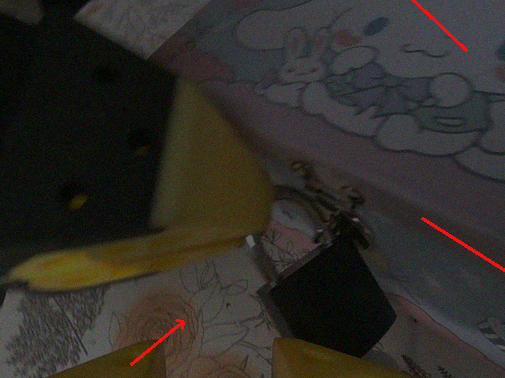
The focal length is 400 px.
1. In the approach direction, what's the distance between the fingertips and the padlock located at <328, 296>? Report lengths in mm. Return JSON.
{"estimate_mm": 14}
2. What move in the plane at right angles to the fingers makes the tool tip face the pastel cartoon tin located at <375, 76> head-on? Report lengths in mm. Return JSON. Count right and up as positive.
{"right_mm": 39, "up_mm": 60}
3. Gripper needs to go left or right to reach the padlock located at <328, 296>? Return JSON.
{"estimate": "right"}
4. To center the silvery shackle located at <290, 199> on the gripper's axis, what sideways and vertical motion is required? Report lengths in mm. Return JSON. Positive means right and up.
{"right_mm": 23, "up_mm": 22}
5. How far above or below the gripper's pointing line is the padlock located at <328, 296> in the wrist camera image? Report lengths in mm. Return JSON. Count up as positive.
{"up_mm": 7}
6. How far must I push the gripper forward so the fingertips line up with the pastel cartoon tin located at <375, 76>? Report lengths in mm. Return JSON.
{"estimate_mm": 34}
